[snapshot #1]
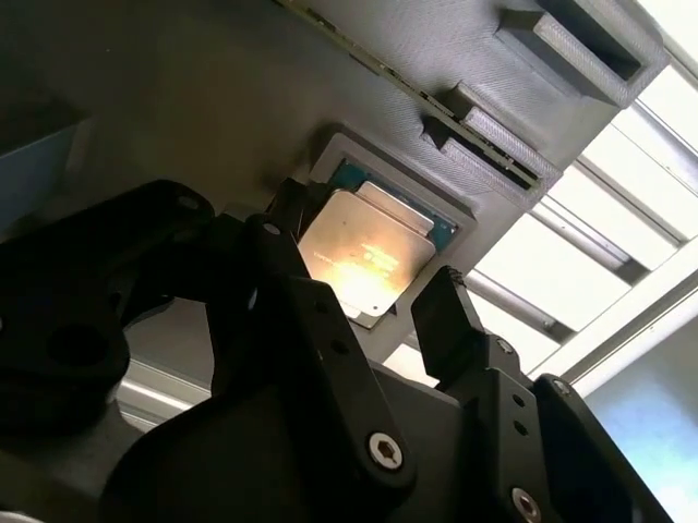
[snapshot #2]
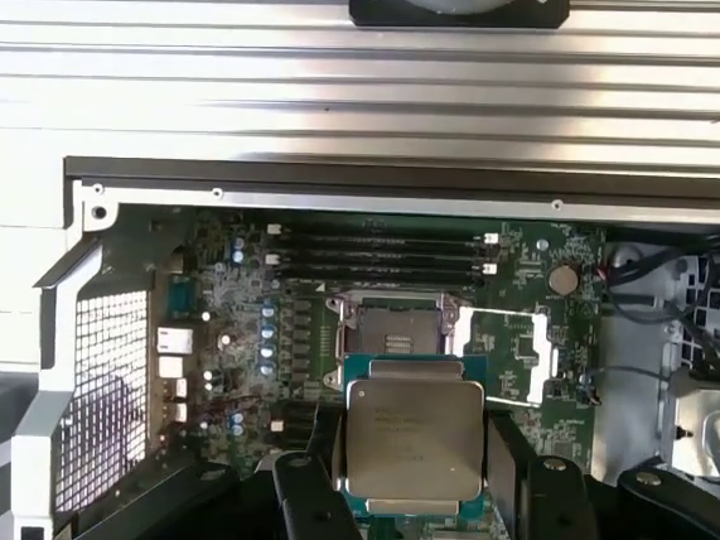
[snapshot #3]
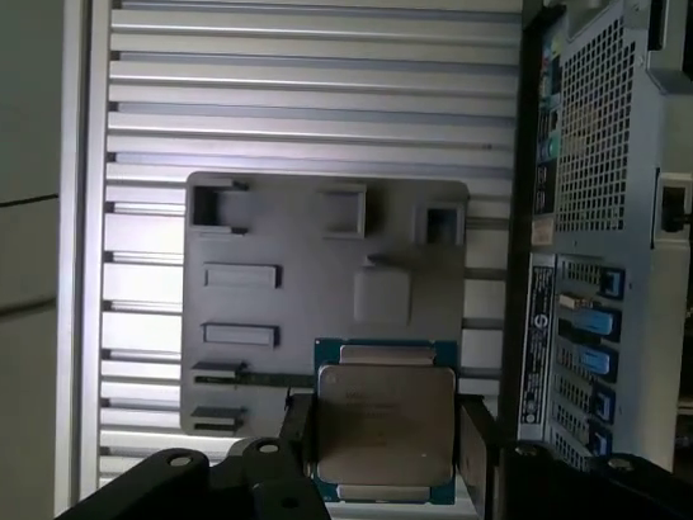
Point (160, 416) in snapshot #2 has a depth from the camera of 34.2 cm.
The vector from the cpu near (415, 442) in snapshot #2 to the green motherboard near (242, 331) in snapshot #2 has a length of 22.7 cm.
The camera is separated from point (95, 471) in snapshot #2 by 26.3 cm.
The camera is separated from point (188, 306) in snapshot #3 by 39.2 cm.
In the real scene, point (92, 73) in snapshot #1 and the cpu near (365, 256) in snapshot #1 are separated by 10.2 cm, point to point.
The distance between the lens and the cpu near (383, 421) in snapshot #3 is 15.7 cm.
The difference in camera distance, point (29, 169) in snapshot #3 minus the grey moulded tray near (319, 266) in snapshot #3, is 83.9 cm.
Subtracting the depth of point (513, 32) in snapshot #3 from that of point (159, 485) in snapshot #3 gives -29.0 cm.
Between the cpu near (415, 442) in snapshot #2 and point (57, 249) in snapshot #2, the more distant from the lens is point (57, 249) in snapshot #2.
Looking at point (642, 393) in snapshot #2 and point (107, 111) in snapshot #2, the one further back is point (642, 393) in snapshot #2.
